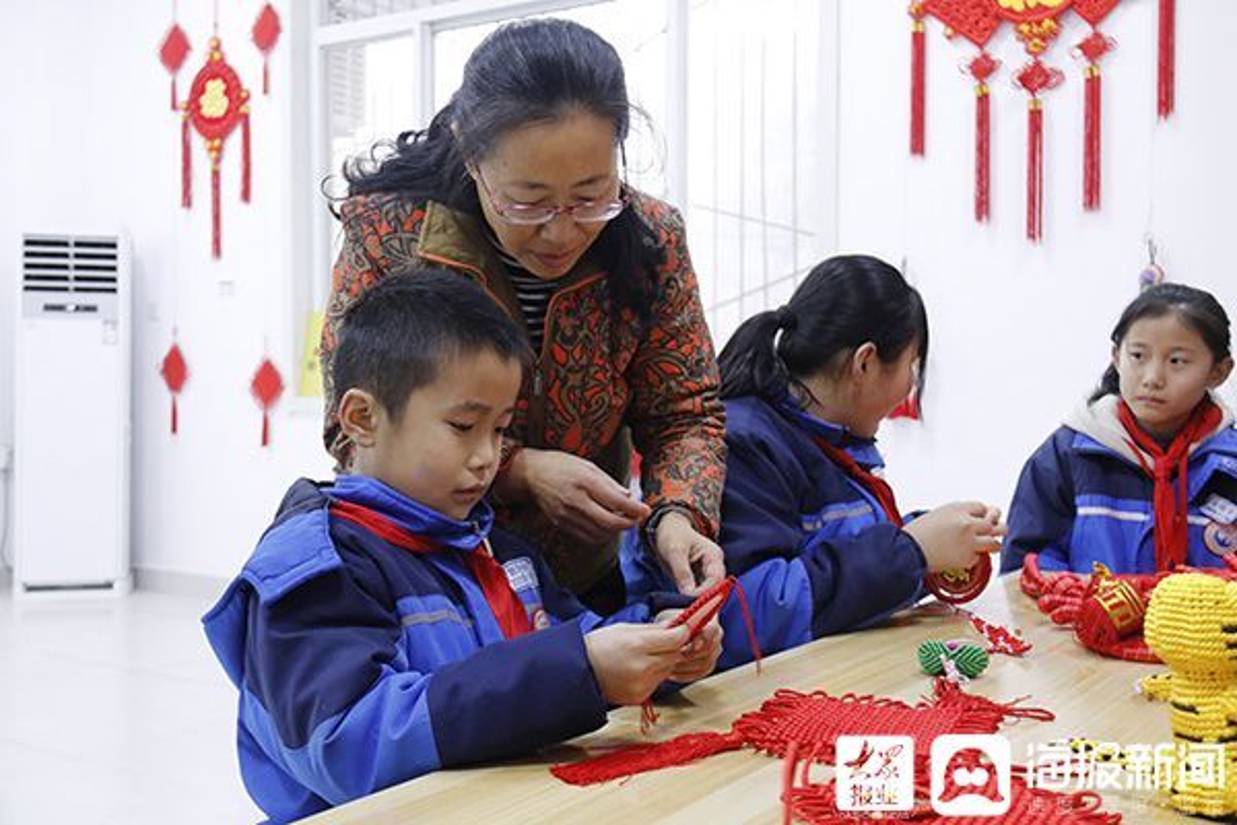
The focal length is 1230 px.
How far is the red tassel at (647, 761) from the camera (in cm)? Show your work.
Endpoints: (555, 777), (739, 736)
Real span: about 13.3 cm
Apparent span = sqrt((739 - 555)^2 + (777 - 736)^2) = 189 px
Depth = focal length * real span / apparent span = 1230 * 13.3 / 189 = 86.6 cm
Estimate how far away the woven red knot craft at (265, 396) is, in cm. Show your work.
Endpoints: (268, 356), (262, 447)
Real span: about 34.8 cm
Apparent span = sqrt((268 - 262)^2 + (447 - 356)^2) = 91 px
Depth = focal length * real span / apparent span = 1230 * 34.8 / 91 = 470.4 cm
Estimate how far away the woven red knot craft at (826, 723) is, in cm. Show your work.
Endpoints: (549, 771), (1051, 714)
Real span: about 38.0 cm
Apparent span = sqrt((1051 - 549)^2 + (771 - 714)^2) = 505 px
Depth = focal length * real span / apparent span = 1230 * 38.0 / 505 = 92.6 cm
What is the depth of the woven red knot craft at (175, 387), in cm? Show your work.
Endpoints: (165, 353), (178, 430)
Real span: about 32.1 cm
Apparent span = sqrt((178 - 165)^2 + (430 - 353)^2) = 78 px
Depth = focal length * real span / apparent span = 1230 * 32.1 / 78 = 506.2 cm
